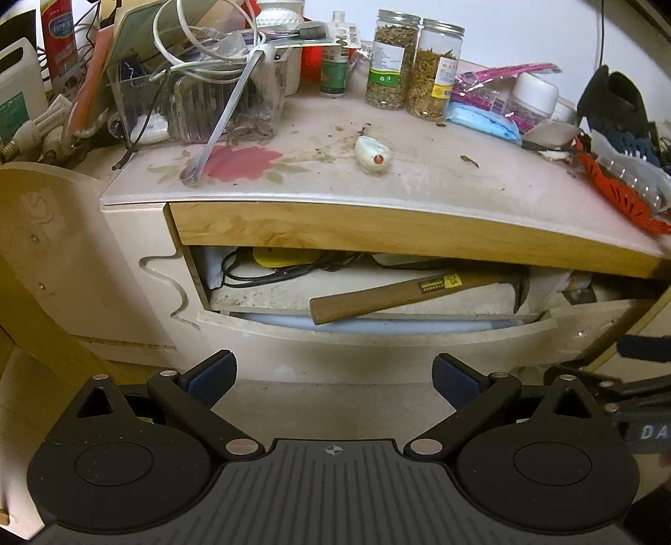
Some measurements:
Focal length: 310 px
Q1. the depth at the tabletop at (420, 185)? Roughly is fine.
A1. Its depth is about 0.25 m.

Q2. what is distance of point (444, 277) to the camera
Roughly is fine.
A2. Looks like 0.38 m.

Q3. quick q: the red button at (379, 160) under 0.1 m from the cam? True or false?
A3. false

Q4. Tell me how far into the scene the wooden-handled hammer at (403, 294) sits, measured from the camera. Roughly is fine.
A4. The camera is 0.36 m from the wooden-handled hammer at (403, 294).

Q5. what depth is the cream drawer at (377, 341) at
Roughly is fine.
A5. I'd estimate 0.34 m.

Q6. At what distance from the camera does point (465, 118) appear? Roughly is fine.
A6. 0.37 m.

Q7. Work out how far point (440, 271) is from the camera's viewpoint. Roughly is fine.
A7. It's roughly 0.40 m from the lens.

